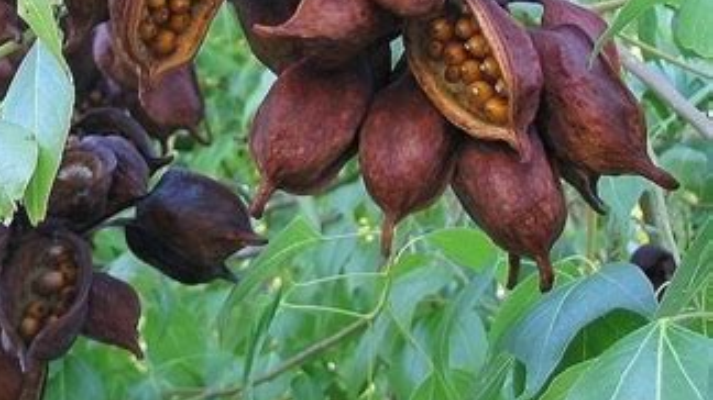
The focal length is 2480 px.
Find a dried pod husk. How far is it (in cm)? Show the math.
Position in the image: (403, 152)
Edge pixels: (388, 256), (410, 73)
Size in the image = sqrt((410 - 388)^2 + (256 - 73)^2) = 184 px
Actual size ≈ 6.2 cm
Depth = focal length * actual size / size in the image = 2480 * 6.2 / 184 = 83.6 cm
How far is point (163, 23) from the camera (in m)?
0.892
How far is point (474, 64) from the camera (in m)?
0.837
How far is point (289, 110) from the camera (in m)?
0.860
